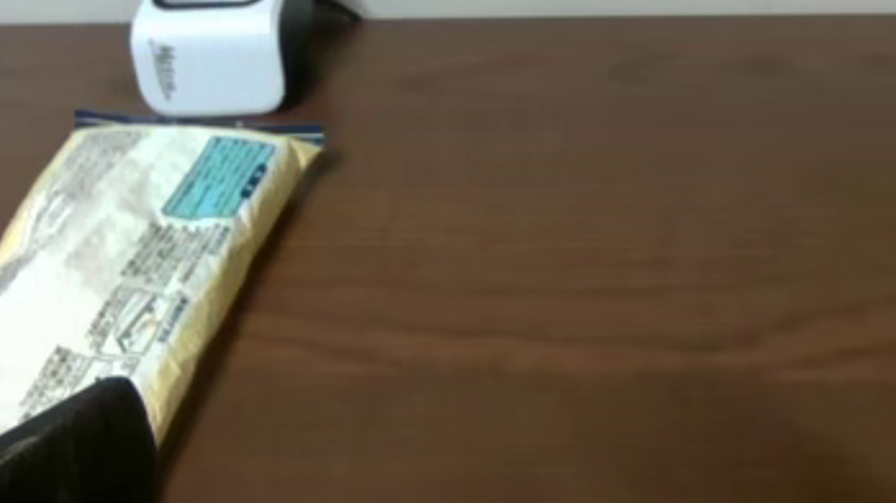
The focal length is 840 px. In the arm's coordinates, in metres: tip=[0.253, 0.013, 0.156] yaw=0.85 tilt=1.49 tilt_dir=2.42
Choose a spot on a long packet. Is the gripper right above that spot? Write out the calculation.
Long packet: pixel (101, 296)
Where the gripper would land: below the picture
Offset right in the picture ≈ -0.185 m
Offset up in the picture ≈ 0.185 m
Picture right, in the arm's axes = (cos(yaw), sin(yaw)) = (cos(0.85), sin(0.85)) = (0.660, 0.751)
Picture up, in the arm's axes = (-sin(yaw), cos(yaw)) = (-0.751, 0.660)
Move = offset right × picture right + offset up × picture up = -0.185 × (0.660, 0.751) + 0.185 × (-0.751, 0.660) = (-0.261, -0.017) m
New position = tip + move = (0.253, 0.013) + (-0.261, -0.017) = (-0.008, -0.004) m
Length of the move = √((-0.261)² + (-0.017)²) = 0.262 m
Lined up (within 0.02 m)? 0.262 ≥ 0.02, so no
